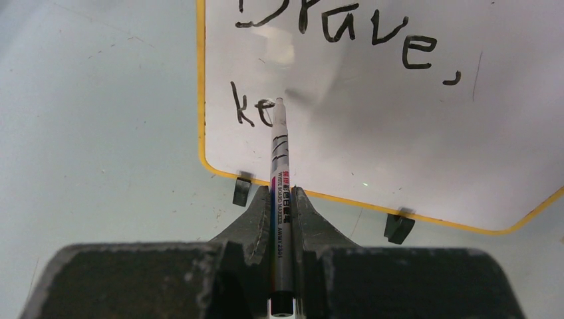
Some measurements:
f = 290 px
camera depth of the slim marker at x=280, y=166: 13.7 cm
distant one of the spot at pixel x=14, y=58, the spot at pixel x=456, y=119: The spot at pixel x=14, y=58
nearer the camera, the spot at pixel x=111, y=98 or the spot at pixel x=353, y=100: The spot at pixel x=353, y=100
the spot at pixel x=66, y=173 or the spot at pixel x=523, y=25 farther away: The spot at pixel x=66, y=173
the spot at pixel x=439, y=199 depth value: 24.2 cm
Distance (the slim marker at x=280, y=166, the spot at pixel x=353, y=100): 8.9 cm
